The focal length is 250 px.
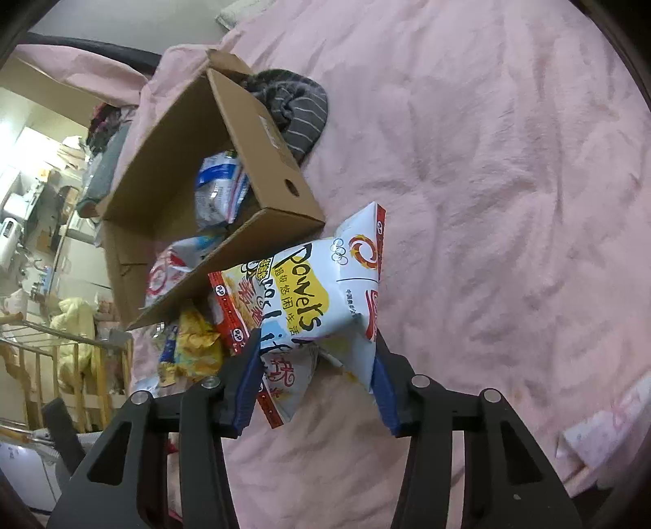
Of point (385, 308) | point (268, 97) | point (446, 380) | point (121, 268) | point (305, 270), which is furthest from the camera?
point (121, 268)

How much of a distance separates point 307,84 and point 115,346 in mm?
1774

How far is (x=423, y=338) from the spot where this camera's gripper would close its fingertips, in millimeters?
72

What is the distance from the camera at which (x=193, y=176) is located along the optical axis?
0.316 meters

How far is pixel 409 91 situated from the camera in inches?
7.85

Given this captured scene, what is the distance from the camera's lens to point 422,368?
14.3 centimetres

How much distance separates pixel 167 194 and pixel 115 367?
6.355 ft

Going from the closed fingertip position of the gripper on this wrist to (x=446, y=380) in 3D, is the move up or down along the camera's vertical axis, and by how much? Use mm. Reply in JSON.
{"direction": "down", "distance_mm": 34}

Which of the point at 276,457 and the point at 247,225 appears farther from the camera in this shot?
the point at 276,457

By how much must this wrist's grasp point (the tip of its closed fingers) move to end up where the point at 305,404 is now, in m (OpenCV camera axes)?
(-0.009, 0.072, 0.054)

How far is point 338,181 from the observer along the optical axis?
0.748ft

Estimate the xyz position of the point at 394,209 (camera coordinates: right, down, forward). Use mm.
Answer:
(63, -50, 190)

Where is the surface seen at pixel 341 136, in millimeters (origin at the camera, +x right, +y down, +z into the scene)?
(28, -143, 240)

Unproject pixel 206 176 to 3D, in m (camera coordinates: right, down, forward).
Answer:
(-0.107, -0.092, 0.218)

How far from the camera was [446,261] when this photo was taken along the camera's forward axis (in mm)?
152

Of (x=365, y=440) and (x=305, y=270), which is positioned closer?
(x=305, y=270)

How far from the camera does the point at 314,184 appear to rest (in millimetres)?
246

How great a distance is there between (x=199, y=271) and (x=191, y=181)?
20.8cm

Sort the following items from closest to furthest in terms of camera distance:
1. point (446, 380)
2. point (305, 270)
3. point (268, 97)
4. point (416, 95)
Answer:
point (305, 270), point (446, 380), point (416, 95), point (268, 97)

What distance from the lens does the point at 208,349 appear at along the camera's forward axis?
195 millimetres

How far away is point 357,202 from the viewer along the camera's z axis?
209 millimetres

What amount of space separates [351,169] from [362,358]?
18.3cm

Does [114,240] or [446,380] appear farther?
[114,240]

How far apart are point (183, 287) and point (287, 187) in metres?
0.125

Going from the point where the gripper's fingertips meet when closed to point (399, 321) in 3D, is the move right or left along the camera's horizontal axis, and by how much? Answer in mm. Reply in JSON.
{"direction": "right", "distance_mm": 56}

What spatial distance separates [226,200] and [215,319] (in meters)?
0.110

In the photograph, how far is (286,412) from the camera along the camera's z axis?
0.126 metres
